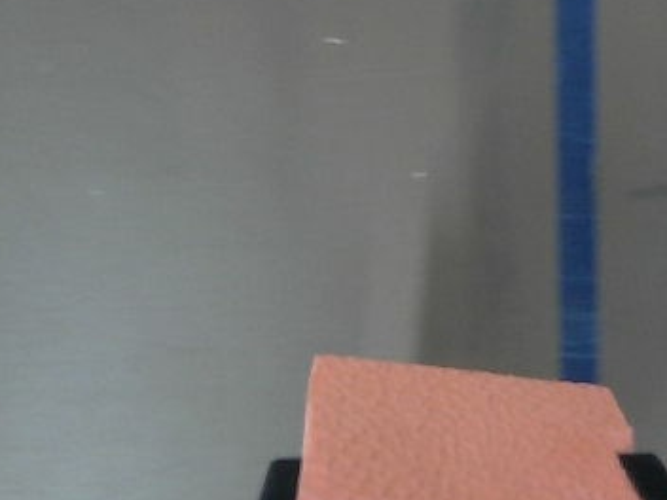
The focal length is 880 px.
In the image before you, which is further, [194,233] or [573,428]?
[194,233]

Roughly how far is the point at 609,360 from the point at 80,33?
0.520 feet

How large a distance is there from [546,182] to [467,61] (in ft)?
0.121

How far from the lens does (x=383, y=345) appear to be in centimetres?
23.2

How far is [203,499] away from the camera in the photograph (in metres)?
0.245

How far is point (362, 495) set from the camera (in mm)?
134

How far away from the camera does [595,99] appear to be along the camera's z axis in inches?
8.43

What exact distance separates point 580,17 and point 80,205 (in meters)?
0.135

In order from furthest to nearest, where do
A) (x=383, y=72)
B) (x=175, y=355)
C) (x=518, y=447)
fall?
(x=175, y=355)
(x=383, y=72)
(x=518, y=447)

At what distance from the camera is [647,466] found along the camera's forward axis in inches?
5.79

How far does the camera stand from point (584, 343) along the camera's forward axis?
0.228 meters

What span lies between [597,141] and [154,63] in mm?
113

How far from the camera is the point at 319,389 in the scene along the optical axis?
16.5 centimetres

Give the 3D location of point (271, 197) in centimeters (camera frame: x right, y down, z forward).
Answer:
(-1.6, -1.3, 22.5)

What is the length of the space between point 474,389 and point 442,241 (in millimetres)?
60

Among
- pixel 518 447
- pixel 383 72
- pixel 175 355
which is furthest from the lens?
pixel 175 355

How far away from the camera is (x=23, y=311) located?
0.237m

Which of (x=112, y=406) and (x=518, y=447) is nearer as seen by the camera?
(x=518, y=447)

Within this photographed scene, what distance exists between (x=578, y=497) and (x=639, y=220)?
0.330 ft

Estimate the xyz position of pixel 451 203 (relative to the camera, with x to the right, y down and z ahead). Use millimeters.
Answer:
(30, -12, 223)

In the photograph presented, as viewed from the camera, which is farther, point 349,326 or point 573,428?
point 349,326

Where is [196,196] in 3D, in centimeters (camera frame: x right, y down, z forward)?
(-3.5, -1.4, 22.7)

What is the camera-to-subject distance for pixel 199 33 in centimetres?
21.7
